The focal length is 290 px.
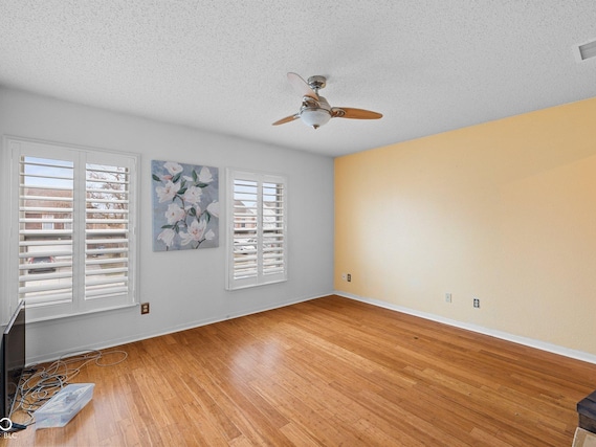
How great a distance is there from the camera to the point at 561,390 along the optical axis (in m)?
2.20

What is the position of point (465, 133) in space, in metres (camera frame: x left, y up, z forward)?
(-2.05, 1.10, 3.52)

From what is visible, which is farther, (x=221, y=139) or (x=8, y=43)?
(x=221, y=139)

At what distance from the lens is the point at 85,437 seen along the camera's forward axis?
5.89 ft

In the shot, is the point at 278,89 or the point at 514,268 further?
the point at 514,268

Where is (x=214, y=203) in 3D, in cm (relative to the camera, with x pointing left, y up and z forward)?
(107, 25, 374)

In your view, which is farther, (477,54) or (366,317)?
(366,317)

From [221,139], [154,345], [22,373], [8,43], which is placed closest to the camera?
[8,43]

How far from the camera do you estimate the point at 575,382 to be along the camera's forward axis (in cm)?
231

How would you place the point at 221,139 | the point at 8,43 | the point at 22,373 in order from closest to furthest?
the point at 8,43
the point at 22,373
the point at 221,139

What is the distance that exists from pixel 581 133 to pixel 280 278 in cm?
384

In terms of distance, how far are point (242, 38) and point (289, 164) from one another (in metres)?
2.74

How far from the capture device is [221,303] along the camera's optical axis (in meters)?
3.86

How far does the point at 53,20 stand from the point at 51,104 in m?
1.37

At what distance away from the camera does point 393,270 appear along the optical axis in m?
4.32

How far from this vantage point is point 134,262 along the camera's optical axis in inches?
125

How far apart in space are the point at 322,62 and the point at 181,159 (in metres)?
2.16

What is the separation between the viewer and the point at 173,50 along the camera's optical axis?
2.00 meters

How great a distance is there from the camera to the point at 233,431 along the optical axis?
1.83m

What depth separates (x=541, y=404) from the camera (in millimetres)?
2038

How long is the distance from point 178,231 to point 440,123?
3.35m

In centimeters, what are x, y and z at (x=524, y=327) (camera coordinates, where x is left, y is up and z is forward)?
(-243, -111, 307)

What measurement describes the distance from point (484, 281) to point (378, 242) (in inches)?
60.5
